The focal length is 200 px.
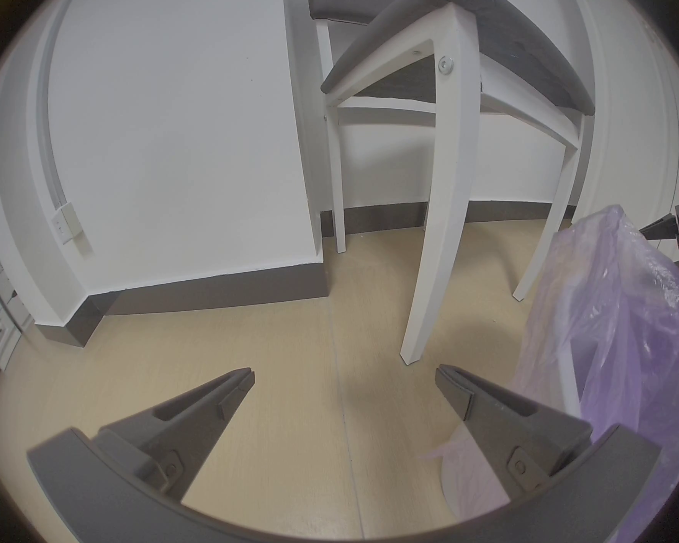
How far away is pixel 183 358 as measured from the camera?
0.32m

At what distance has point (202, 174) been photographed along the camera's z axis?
267mm

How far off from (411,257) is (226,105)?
54.0 cm

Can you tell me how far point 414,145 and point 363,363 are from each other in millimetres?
614

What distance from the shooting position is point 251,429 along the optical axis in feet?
0.76

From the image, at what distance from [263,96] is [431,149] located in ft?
1.72

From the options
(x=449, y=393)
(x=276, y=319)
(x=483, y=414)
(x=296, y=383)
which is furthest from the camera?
(x=276, y=319)

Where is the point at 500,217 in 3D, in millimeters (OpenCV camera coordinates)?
(706, -238, 704)

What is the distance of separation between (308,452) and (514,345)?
40.5 cm

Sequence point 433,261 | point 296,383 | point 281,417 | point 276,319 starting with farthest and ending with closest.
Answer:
1. point 276,319
2. point 296,383
3. point 281,417
4. point 433,261

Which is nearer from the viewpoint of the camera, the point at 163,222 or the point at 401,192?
the point at 163,222

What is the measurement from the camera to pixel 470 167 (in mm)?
129

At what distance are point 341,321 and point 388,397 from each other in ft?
0.56

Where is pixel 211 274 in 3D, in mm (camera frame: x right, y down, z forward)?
(-273, 6, 378)

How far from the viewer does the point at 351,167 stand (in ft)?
1.80

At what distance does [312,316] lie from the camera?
404 mm

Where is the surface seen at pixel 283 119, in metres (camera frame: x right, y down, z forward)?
(-0.084, -0.228, 0.246)

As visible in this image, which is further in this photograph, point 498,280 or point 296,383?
point 498,280

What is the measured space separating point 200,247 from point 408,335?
1.333 feet

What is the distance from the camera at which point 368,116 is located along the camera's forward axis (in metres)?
0.38

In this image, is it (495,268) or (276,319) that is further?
(495,268)

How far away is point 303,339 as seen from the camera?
1.183 feet

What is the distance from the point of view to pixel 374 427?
0.23 meters
